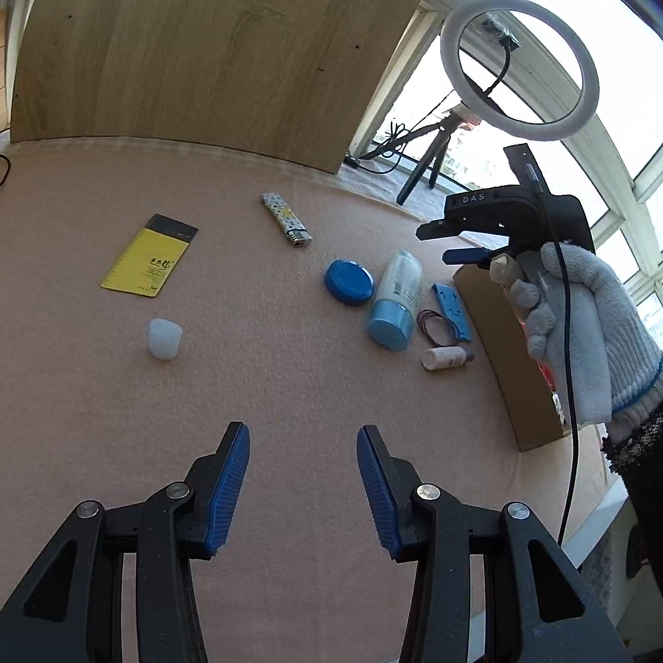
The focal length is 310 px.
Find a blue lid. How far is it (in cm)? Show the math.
Pixel: (348, 281)
Edge pixels: (328, 270), (371, 296)
Apparent size = √((371 - 328)² + (296 - 270)²) = 50 px
Real size ≈ 4.8 cm
Depth = focal length × real size / apparent size = 310 × 4.8 / 50 = 29.8 cm
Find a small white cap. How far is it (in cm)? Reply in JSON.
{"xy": [163, 332], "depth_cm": 18.5}
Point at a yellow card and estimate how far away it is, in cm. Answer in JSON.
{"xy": [152, 254], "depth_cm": 24.1}
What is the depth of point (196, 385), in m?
0.20
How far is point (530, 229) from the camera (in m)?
0.18
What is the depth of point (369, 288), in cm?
29.6
